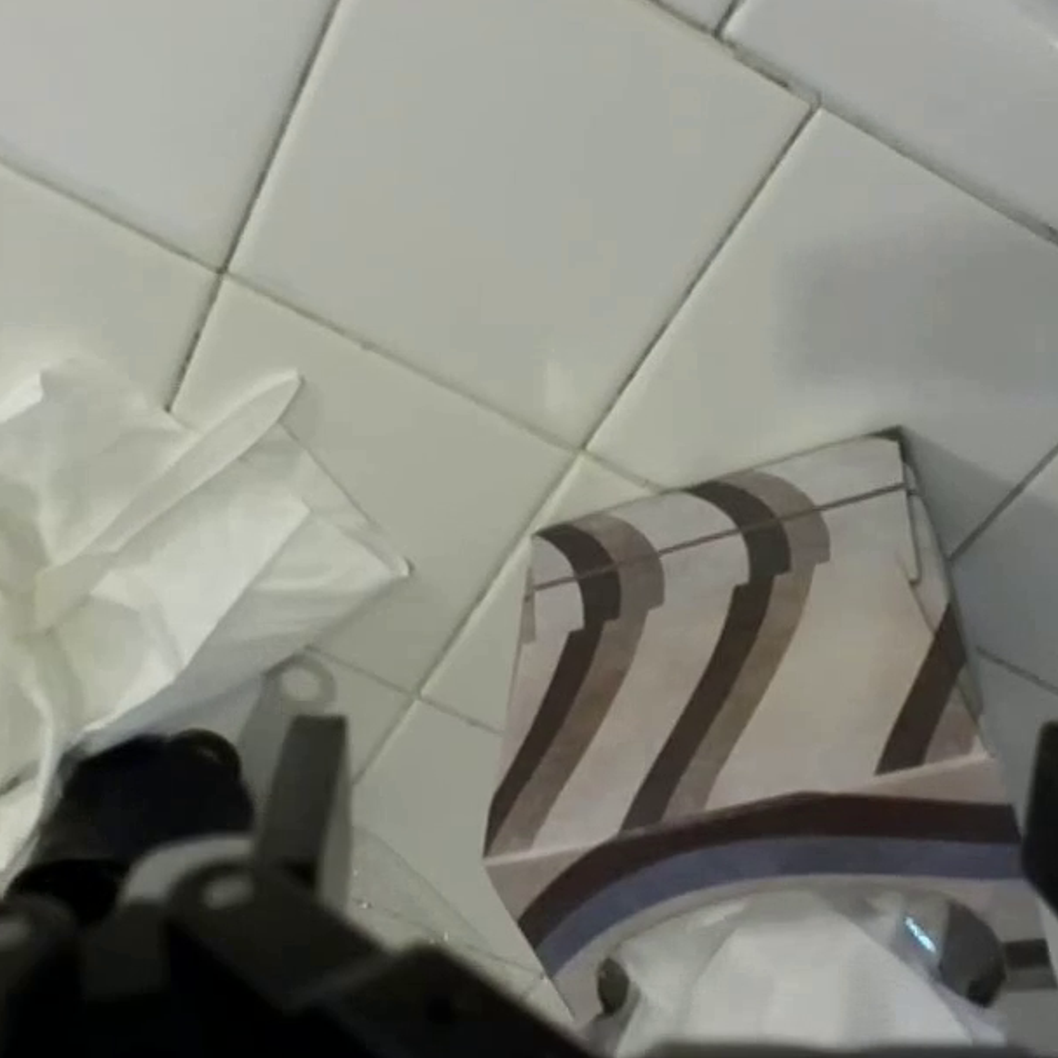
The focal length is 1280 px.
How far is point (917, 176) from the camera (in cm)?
31.0
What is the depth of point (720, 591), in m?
0.320
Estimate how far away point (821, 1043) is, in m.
0.277
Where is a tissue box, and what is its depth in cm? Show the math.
Location: (748, 753)
Edge pixels: (490, 878), (982, 740)
Apparent span = √((982 - 490)² + (878 - 740)²) = 511 px
True span ≈ 10.7 cm
Distance from the camera = focal length · true span / apparent span = 1280 · 10.7 / 511 = 26.8 cm
